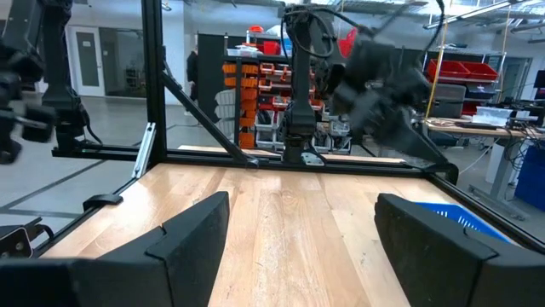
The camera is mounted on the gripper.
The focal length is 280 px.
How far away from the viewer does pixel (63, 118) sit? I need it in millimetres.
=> Its depth is about 709 millimetres.
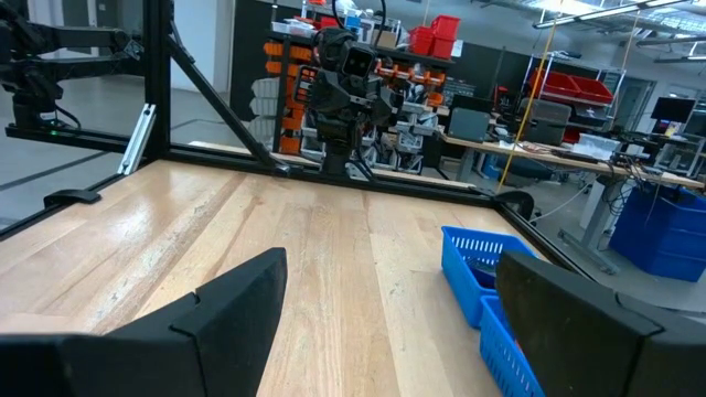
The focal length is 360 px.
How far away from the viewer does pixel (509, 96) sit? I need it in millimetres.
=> Its depth is about 4650 millimetres.
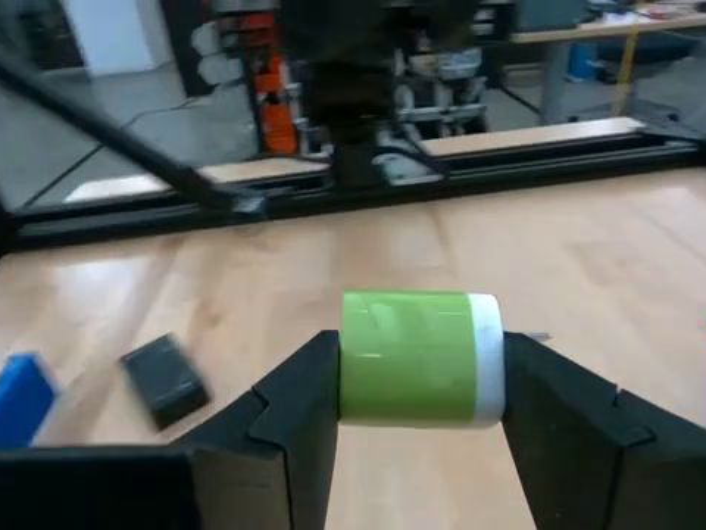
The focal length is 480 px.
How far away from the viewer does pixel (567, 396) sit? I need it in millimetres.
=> Its depth is about 70 millimetres.
